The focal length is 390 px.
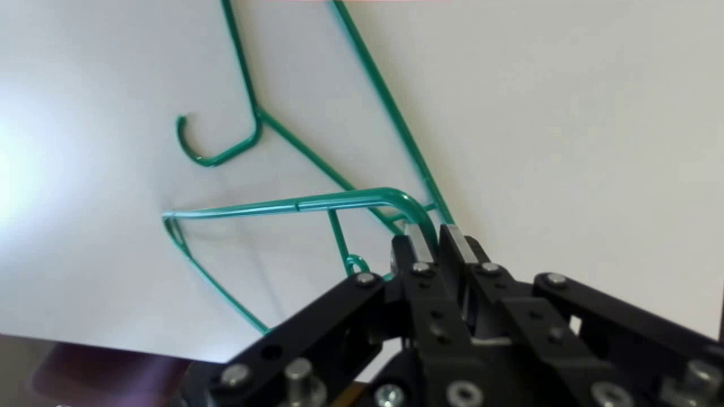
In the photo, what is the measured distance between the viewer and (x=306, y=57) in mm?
318

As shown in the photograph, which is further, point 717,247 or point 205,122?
point 205,122

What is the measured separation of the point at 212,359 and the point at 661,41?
2.136 feet

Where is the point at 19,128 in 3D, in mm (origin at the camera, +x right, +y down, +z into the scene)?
(-438, -98, 504)

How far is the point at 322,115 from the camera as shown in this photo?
1.109 ft

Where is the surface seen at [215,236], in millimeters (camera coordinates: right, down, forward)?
(-170, 41, 468)

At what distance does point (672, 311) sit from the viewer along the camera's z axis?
0.307 m

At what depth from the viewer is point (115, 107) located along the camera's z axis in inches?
16.75

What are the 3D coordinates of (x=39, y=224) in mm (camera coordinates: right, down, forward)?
(-493, 34, 603)

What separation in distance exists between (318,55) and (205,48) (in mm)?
113

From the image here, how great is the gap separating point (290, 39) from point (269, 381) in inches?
11.54

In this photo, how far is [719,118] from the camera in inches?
9.47

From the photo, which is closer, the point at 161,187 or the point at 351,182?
the point at 351,182

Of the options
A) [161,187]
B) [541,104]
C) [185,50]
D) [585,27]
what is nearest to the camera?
[585,27]

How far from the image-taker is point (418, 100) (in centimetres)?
30.2

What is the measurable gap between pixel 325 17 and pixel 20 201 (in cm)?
58.6

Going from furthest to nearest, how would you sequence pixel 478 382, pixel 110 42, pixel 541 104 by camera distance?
pixel 110 42 > pixel 541 104 > pixel 478 382

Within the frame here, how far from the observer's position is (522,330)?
9.0cm

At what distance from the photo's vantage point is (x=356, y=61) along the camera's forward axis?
11.98 inches

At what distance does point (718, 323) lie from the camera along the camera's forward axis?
29.8 centimetres

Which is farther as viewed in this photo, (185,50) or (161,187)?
(161,187)

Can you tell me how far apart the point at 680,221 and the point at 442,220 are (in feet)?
0.549

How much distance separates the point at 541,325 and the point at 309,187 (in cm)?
30.6
